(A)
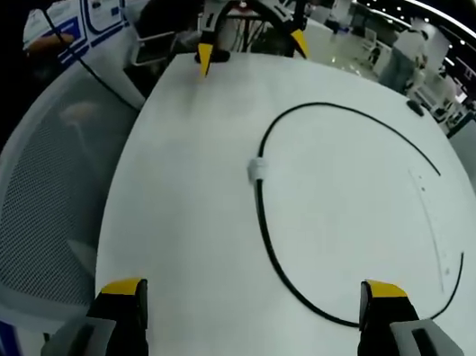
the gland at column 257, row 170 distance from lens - 24.5 cm
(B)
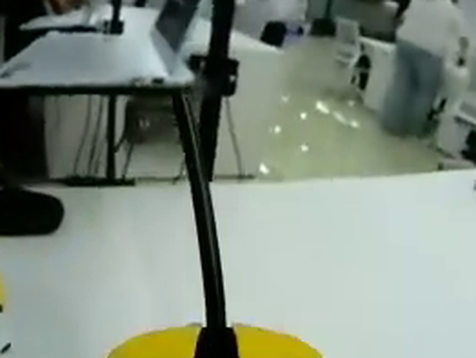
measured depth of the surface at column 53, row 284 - 31.8 cm
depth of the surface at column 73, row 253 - 36.3 cm
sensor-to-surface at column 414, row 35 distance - 298.1 cm
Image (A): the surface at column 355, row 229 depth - 22.1 cm
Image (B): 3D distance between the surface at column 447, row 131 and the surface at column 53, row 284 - 345.7 cm
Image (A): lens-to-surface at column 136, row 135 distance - 29.1 cm
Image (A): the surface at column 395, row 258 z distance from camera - 19.5 cm
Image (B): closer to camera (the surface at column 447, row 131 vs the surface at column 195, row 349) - the surface at column 195, row 349
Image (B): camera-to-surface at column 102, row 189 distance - 48.1 cm
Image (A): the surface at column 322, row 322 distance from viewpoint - 15.5 cm
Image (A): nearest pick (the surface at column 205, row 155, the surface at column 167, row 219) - the surface at column 167, row 219
